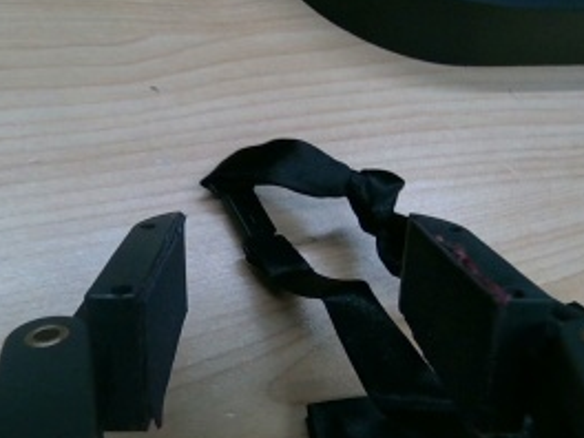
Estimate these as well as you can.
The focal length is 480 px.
Prompt: The spot at pixel 412,182 is how far from the camera?
Response: around 6.7 inches

Prompt: Tell me how far into the scene the spot at pixel 58,330 sits, measured from the camera.
Response: around 2.6 inches

Prompt: Please estimate how far the looped strap @ 301,167 lies from the spot at pixel 412,182.
Response: around 2.2 inches

Prompt: I want the one farther from the camera, the looped strap @ 301,167 or the spot at pixel 359,151.
Response: the spot at pixel 359,151

Prompt: The spot at pixel 416,107 — depth?
Response: around 7.4 inches

Prompt: please estimate depth for the spot at pixel 240,405
Response: around 4.7 inches

Prompt: What's the straight distance from the spot at pixel 151,259 over to the spot at pixel 240,405?
Response: around 2.2 inches

Prompt: Taking depth into account, what's the distance between the spot at pixel 359,151 and the spot at pixel 416,107?
Response: around 1.4 inches

